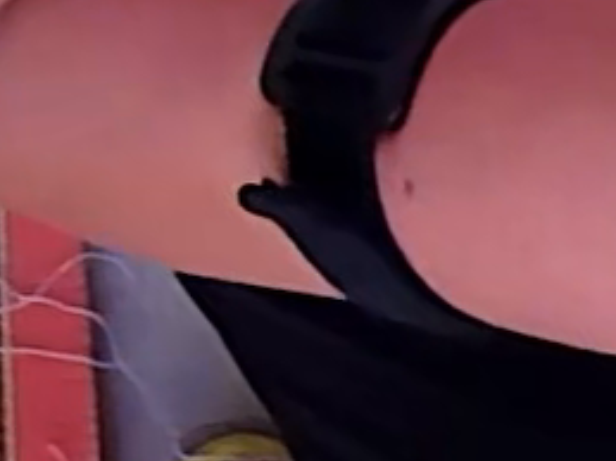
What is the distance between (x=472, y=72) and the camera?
9.50 inches

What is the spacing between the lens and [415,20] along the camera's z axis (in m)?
0.255

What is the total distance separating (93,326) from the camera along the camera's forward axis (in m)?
0.709

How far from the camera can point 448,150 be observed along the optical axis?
0.241 m

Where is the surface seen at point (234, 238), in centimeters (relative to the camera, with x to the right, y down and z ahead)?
(-1.5, 0.2, 30.2)

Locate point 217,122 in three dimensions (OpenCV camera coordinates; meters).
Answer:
(-0.017, -0.020, 0.281)

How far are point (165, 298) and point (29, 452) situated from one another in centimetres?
10.4

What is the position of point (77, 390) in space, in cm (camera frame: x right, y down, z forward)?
(-10.7, 7.5, 68.9)

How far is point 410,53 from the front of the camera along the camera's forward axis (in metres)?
0.251

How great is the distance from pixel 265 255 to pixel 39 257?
444 mm

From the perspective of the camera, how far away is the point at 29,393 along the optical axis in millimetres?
689

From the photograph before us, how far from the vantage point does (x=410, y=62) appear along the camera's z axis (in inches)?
9.83

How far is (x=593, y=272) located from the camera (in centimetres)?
22.2

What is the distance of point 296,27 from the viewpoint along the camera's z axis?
10.60 inches

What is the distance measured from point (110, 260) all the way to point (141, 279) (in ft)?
0.061
